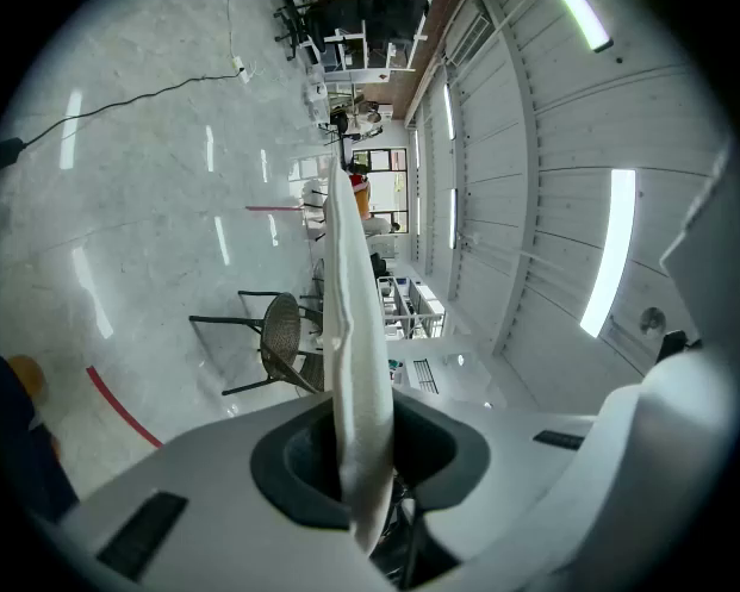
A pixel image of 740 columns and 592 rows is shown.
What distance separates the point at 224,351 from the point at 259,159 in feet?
4.271

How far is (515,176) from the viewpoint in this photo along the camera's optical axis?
169.1 cm

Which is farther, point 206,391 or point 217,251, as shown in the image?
point 217,251

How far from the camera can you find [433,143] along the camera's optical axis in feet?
12.261

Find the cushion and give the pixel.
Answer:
[348,276]

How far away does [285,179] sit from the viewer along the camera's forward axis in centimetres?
142.9

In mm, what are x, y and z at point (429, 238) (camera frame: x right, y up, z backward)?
(1612, 1543, -4619)

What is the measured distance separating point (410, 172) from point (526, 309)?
14.673ft

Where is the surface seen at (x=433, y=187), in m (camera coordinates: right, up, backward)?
(1.681, 2.860, -4.202)

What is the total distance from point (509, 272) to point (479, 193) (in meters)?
1.447

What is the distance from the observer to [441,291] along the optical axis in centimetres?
432.9

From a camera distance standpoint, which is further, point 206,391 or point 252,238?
point 252,238

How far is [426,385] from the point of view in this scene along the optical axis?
7.366m

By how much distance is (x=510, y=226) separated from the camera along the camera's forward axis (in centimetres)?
199.9

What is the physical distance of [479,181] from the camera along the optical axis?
2454 millimetres

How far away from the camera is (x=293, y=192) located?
1636mm

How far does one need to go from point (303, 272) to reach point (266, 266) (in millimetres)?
753

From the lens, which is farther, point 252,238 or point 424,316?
point 424,316
